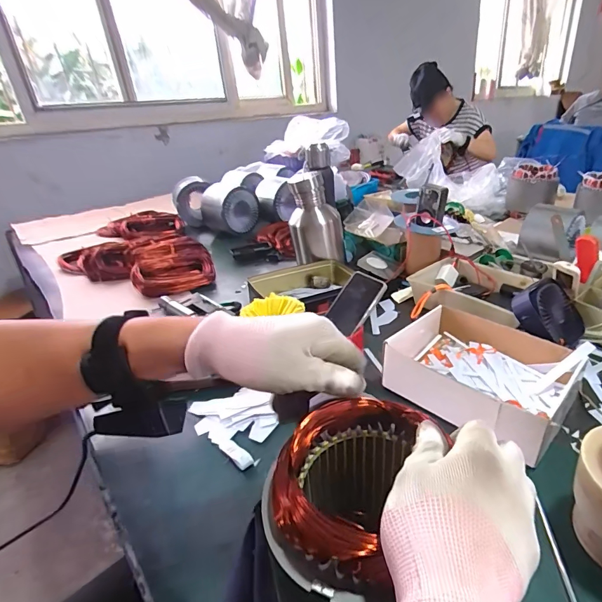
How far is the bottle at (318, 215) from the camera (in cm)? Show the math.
Edge pixels: (310, 172), (318, 261)
True size ~ 20.7 cm
Size in pixels = sqrt((318 - 310)**2 + (261 - 172)**2) = 89 px
Focal length ~ 390 px
Distance = focal length * true size / size in pixels = 390 * 20.7 / 89 = 90.7 cm
